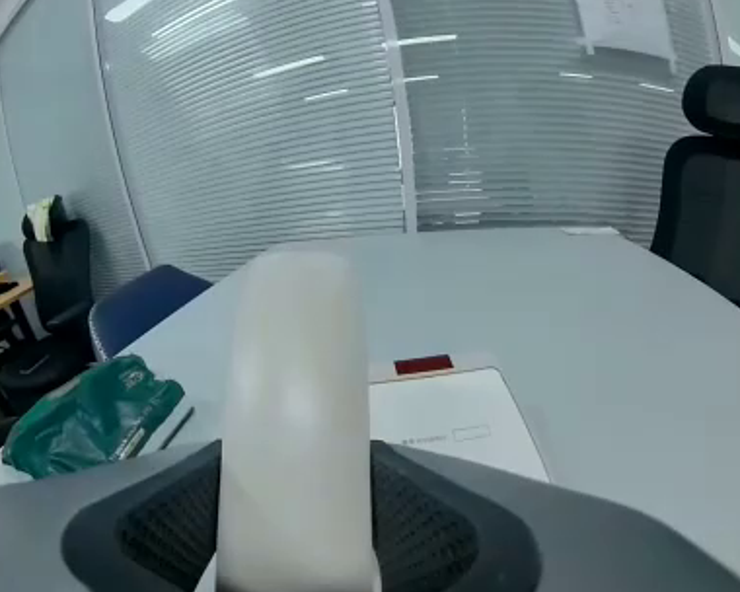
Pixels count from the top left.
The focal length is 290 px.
distance from camera to the cream telephone handset seen at (x=296, y=454)	77 millimetres.
the spot at (x=141, y=166) distance from lens	876 millimetres.
the spot at (x=108, y=333) z-depth	373 millimetres.
distance camera to the spot at (x=106, y=143)	842 millimetres.
3D distance between the spot at (x=141, y=166) and the cream telephone handset seen at (x=296, y=454)	1295 millimetres.
the spot at (x=261, y=82) camera range	735 millimetres.
